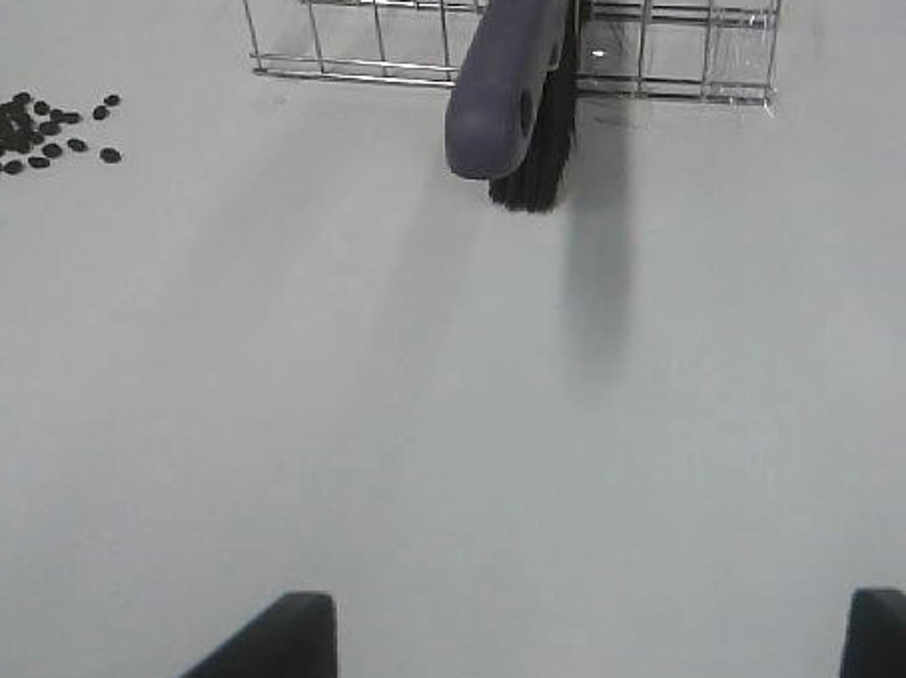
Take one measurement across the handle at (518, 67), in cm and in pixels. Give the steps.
Physical span: about 2.8 cm
Edges: (470, 51), (545, 77)
Apparent span = sqrt((545 - 470)^2 + (77 - 51)^2) = 79 px
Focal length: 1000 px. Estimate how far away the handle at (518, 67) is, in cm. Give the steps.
Distance from the camera = focal length * physical span / apparent span = 1000 * 2.8 / 79 = 35.4 cm
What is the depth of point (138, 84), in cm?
56.6
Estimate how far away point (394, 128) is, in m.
0.549
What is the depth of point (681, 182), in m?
0.525
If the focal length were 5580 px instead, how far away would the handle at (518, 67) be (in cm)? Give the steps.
Distance from the camera = focal length * physical span / apparent span = 5580 * 2.8 / 79 = 197.8 cm
